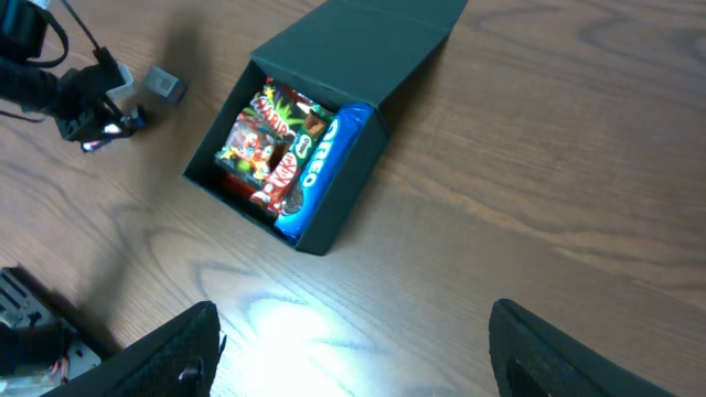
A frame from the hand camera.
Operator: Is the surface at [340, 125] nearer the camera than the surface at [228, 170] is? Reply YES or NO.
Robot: YES.
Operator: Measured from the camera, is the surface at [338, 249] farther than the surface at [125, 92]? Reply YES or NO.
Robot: NO.
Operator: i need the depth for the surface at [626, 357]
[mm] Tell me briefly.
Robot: 337mm, roughly.
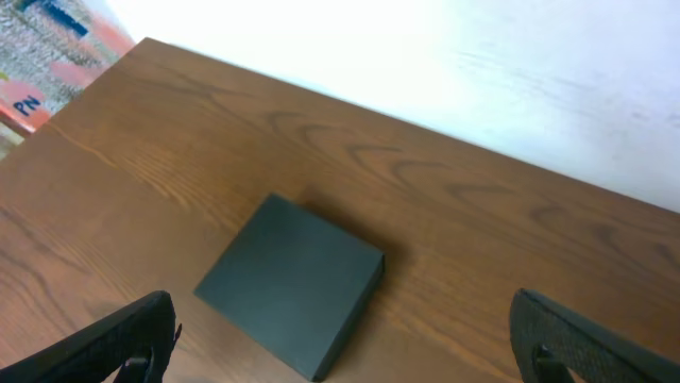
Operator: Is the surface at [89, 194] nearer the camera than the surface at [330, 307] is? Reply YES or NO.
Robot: NO.
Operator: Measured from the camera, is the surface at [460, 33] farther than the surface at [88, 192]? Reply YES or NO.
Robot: NO.
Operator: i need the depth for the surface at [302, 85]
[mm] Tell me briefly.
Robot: 782mm, roughly.
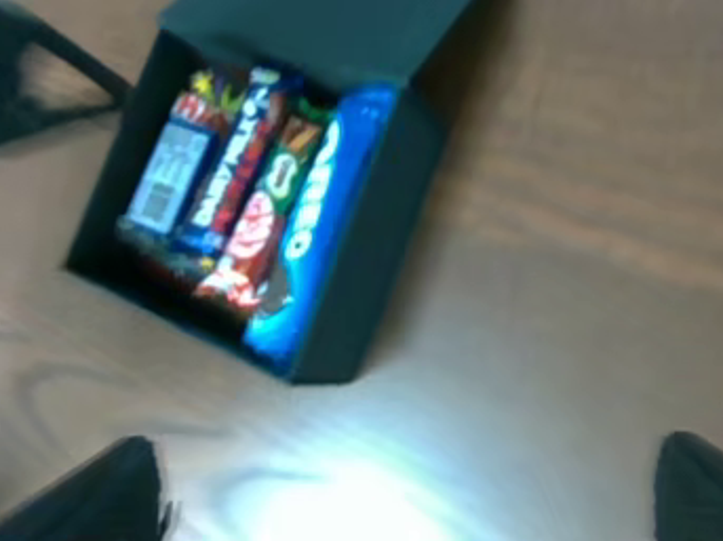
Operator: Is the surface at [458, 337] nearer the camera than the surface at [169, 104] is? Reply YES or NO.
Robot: YES.
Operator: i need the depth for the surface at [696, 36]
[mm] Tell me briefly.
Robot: 393mm, roughly.
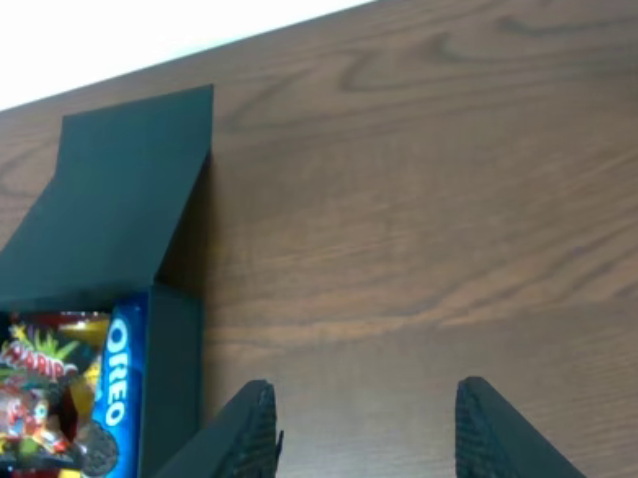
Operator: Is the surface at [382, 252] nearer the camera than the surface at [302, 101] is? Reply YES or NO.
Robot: YES.
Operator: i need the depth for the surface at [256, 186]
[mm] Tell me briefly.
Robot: 540mm, roughly.
